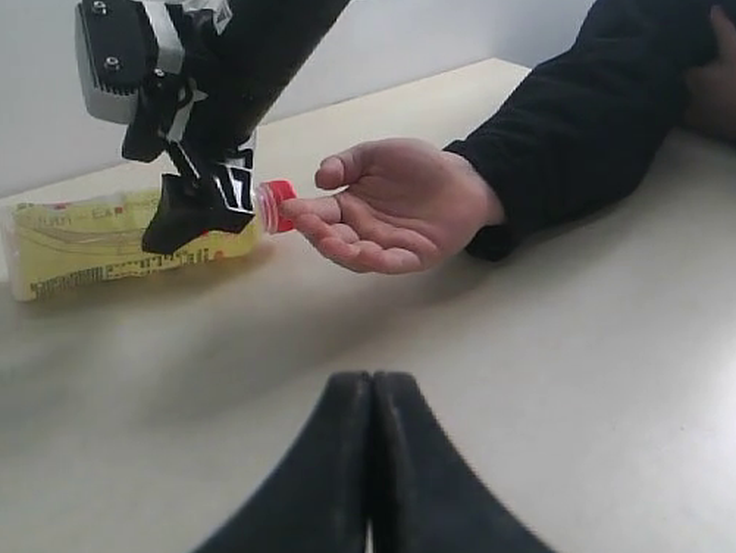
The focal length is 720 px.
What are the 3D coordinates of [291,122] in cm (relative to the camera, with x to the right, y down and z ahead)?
(-8.3, -16.7, 77.9)

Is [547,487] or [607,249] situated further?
[607,249]

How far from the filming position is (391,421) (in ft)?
0.324

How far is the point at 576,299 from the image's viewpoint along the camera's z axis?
0.526 m

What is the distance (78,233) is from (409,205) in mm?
216

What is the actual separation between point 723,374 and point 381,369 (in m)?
0.217

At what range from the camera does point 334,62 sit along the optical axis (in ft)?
2.627

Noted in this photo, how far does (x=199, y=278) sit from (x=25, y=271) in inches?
4.45

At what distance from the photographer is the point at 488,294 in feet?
1.724

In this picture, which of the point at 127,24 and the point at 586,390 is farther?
the point at 586,390

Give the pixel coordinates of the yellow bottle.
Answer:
[96,244]

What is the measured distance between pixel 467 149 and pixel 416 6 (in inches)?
14.85

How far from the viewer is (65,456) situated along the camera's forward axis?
1.263 feet

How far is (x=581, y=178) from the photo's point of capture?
1.940ft

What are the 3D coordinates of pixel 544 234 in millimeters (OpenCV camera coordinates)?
(147, -35, 603)

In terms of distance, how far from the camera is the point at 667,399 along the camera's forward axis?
0.443 metres

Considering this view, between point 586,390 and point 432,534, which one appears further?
point 586,390

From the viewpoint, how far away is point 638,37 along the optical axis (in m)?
0.690
